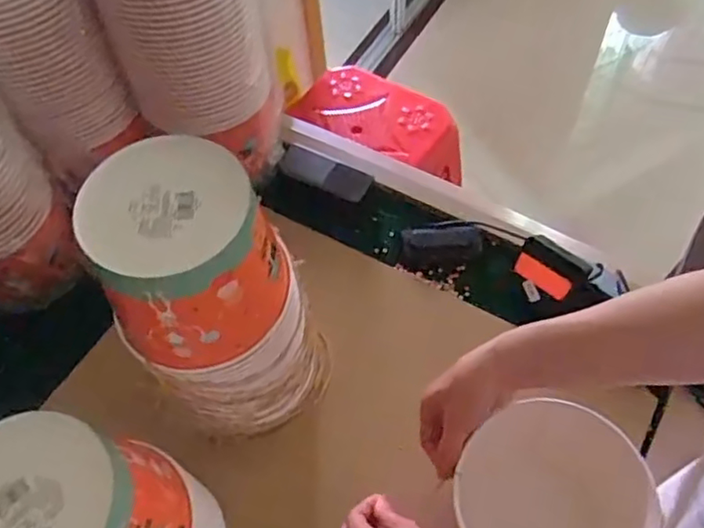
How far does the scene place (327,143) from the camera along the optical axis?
34.62 inches

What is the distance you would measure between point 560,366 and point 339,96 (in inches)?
31.96

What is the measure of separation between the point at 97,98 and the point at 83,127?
0.04m

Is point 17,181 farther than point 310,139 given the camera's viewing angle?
No

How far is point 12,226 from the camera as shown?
0.64 m

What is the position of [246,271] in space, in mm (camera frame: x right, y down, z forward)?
(-82, 6, 476)

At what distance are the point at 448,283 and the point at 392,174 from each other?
0.18 m

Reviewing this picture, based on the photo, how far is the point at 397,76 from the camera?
2795 mm

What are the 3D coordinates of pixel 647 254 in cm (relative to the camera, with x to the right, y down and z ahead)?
(114.3, -3.8, 237.5)

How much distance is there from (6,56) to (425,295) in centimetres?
51.6

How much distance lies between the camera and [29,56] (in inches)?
24.67

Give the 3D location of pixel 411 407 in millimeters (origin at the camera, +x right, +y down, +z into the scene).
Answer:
(68, 163, 697)

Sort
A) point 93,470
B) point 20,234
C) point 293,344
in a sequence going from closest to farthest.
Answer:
point 93,470 < point 293,344 < point 20,234

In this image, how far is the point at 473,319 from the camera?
73.1 cm

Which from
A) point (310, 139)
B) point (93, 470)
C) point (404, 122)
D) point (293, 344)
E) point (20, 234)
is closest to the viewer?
point (93, 470)

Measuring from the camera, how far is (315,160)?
820 mm

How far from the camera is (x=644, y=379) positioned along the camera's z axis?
48.2 centimetres

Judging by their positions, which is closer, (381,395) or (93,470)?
(93,470)

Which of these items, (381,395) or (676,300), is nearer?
(676,300)

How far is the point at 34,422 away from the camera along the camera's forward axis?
440 mm

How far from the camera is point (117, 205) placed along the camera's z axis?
0.46 metres

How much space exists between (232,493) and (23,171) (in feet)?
1.30

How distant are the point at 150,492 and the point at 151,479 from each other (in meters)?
0.01
